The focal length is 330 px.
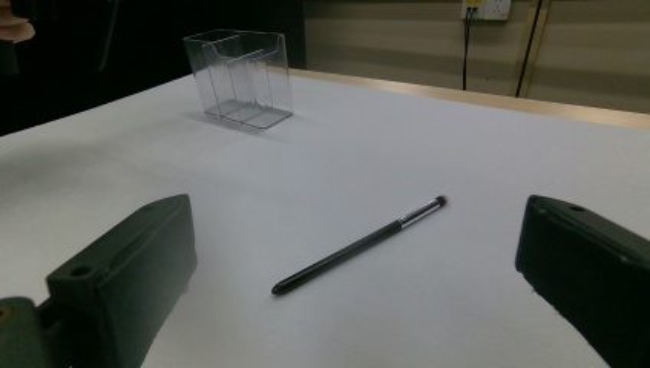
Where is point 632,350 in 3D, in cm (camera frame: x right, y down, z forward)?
(5.9, 3.2, 6.4)

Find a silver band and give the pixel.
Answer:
(419,212)

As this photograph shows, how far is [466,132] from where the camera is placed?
363mm

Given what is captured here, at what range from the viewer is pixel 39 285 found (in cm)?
23.0

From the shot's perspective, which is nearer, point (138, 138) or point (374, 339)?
point (374, 339)

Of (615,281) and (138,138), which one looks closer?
(615,281)

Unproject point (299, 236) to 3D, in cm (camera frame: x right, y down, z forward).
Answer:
(-1.9, 4.0, 25.0)

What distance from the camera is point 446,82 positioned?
149.3 cm

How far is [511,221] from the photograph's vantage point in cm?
24.4

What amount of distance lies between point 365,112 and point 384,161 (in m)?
0.123

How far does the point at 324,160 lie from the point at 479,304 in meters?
0.198

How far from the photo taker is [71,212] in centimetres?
30.0

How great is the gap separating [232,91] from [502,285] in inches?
13.74

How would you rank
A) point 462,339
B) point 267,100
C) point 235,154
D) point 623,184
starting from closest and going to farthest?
point 462,339
point 623,184
point 235,154
point 267,100

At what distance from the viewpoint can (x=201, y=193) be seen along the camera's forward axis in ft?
1.010

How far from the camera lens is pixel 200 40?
0.399 meters

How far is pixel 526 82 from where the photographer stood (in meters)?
1.345

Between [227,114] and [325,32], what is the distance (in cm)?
142.2
